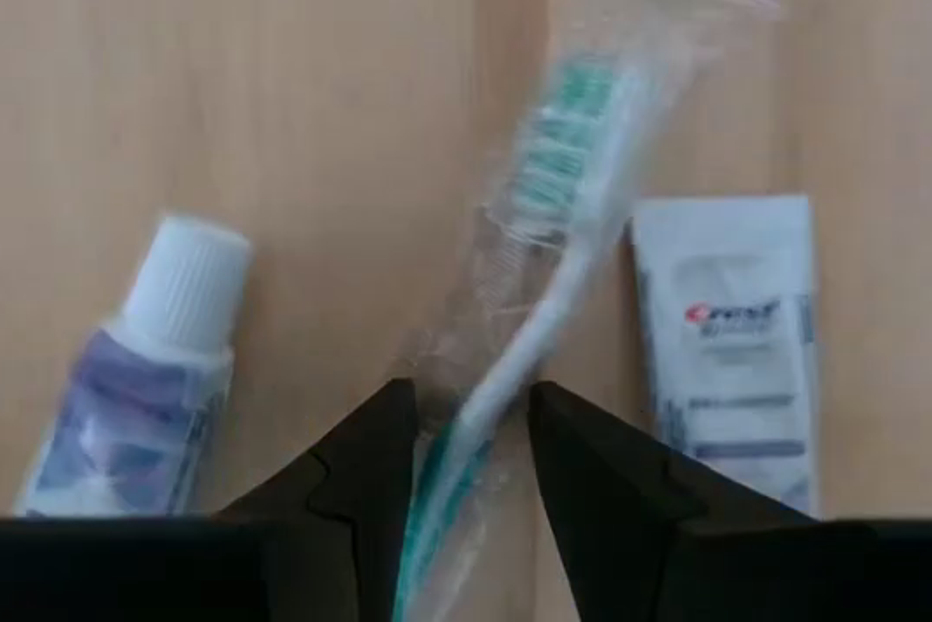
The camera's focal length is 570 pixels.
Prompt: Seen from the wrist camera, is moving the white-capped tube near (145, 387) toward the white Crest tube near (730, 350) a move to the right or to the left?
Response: Right.

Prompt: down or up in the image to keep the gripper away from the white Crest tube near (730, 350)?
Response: Down.

